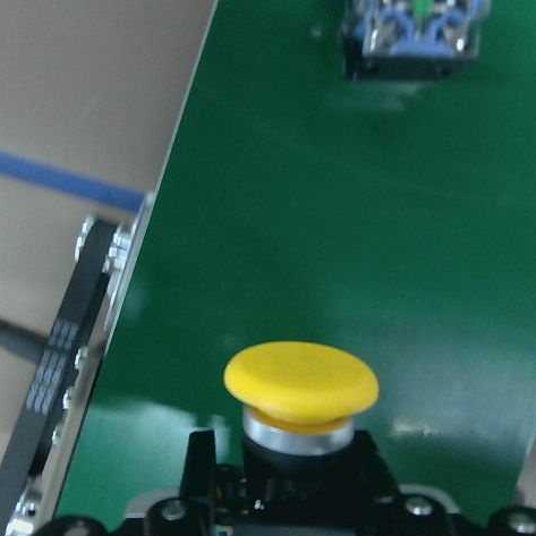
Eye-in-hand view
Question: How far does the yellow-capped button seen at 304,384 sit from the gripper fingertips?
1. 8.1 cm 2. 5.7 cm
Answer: 2. 5.7 cm

